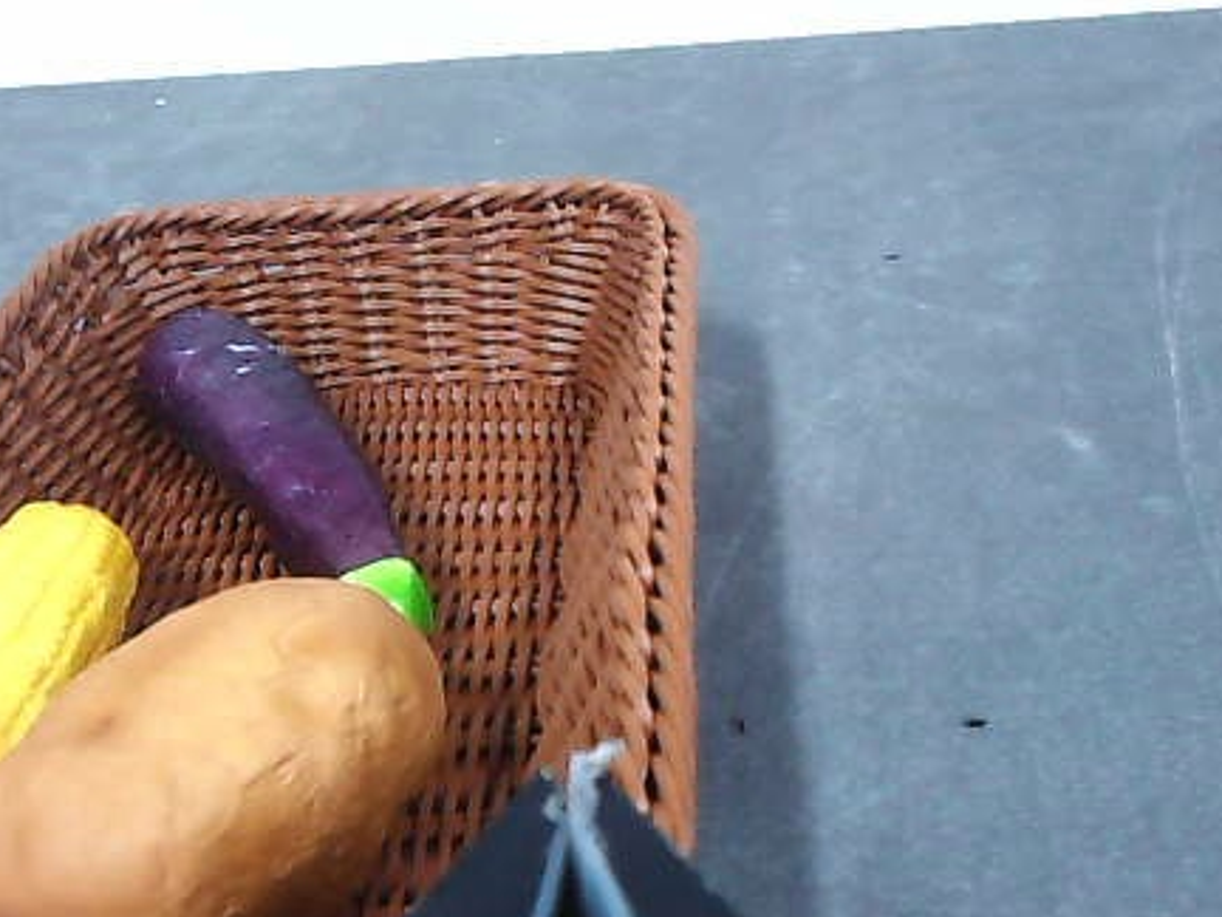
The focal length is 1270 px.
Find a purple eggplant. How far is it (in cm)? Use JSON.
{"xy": [267, 440], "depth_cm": 31.4}
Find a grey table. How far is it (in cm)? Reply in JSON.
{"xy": [1073, 445], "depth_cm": 36.8}
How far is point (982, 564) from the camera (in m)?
0.330
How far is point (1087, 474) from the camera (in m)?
0.357
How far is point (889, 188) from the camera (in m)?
0.522
